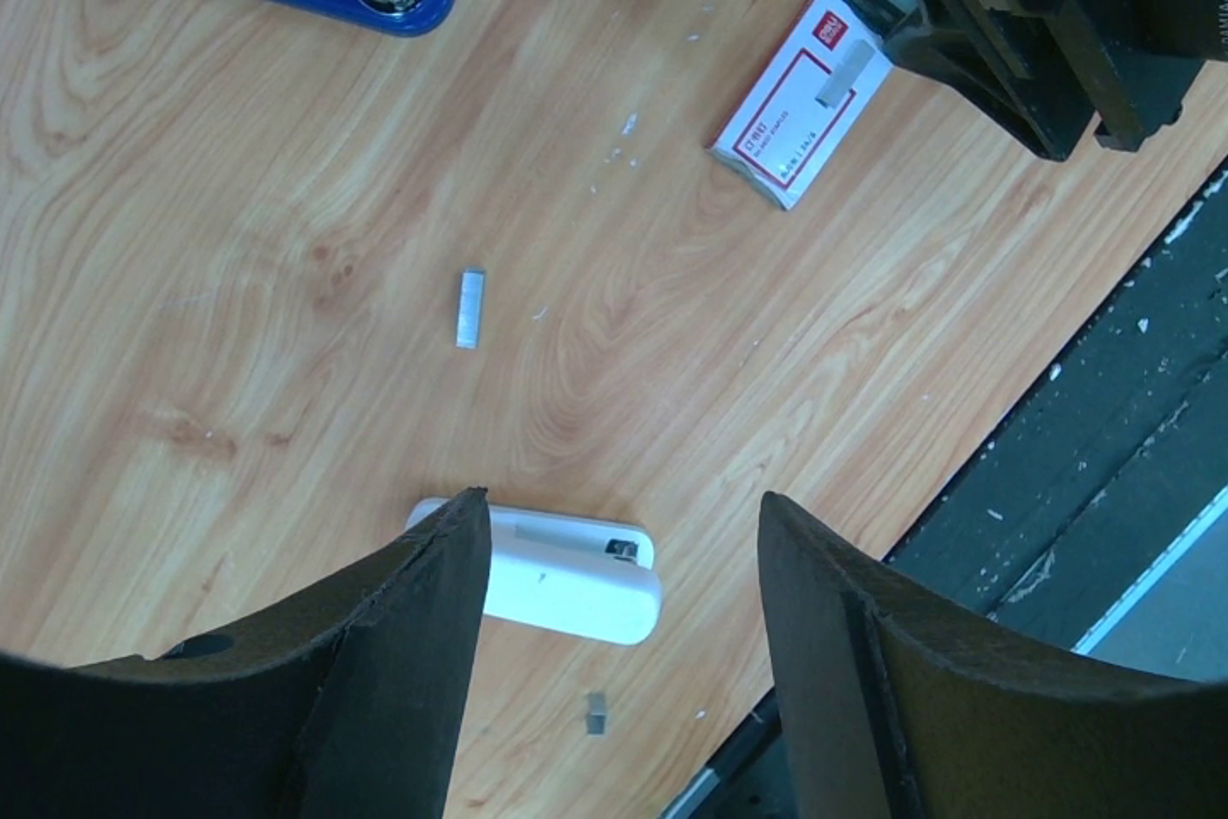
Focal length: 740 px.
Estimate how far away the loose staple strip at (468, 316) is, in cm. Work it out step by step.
True size ≈ 3.0 cm
Opposite edges: (466, 349), (472, 269)
Apparent size = √((472 - 466)² + (349 - 269)²) = 80 px
Depth = focal length × true size / apparent size = 740 × 3.0 / 80 = 27.8 cm
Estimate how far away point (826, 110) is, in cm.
27.1
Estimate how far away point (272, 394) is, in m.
0.292
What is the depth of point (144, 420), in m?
0.289
